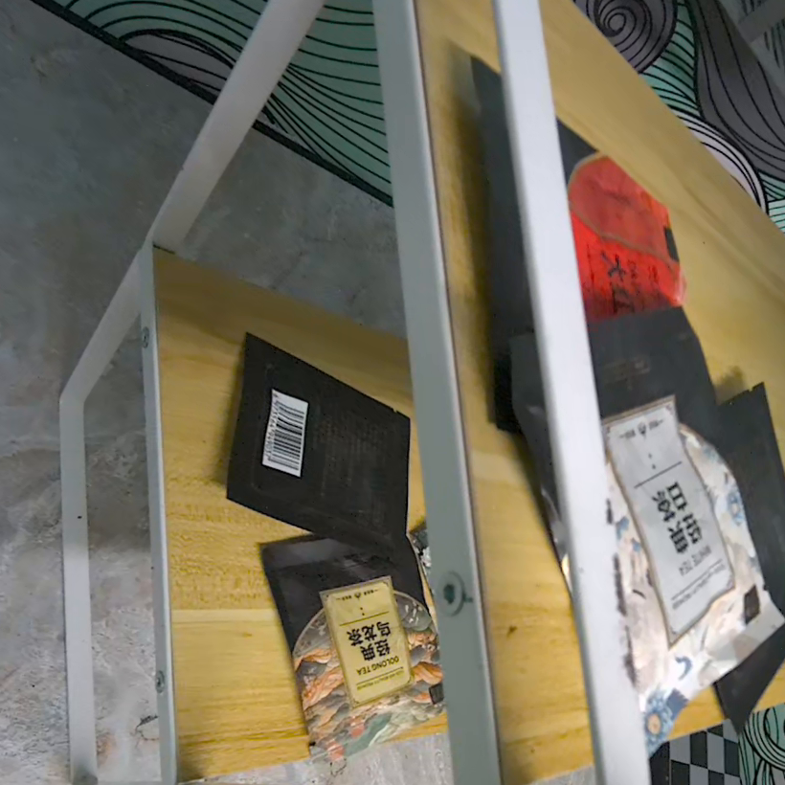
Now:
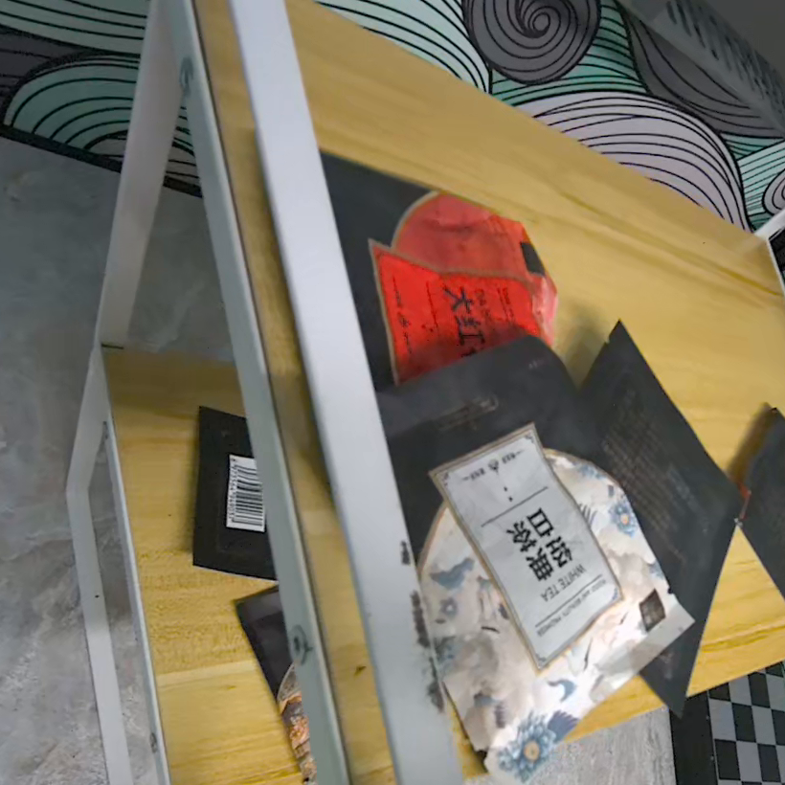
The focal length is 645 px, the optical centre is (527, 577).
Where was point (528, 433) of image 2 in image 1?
[669, 404]
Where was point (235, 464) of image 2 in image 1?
[277, 401]
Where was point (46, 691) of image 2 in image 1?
[11, 610]
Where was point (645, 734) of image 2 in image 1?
hidden
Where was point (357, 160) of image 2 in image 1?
hidden
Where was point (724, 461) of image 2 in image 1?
out of view
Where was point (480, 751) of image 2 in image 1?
hidden
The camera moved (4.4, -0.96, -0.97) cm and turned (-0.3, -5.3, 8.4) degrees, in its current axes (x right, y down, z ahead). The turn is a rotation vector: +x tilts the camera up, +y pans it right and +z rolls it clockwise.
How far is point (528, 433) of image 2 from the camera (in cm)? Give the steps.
Same point in image 1: (669, 404)
Lens distortion: small, but non-square pixels can throw off triangulation
Estimated depth ~ 16.8 cm
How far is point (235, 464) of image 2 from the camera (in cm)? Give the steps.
Same point in image 1: (277, 401)
Lens distortion: small, but non-square pixels can throw off triangulation
Estimated depth ~ 30.2 cm
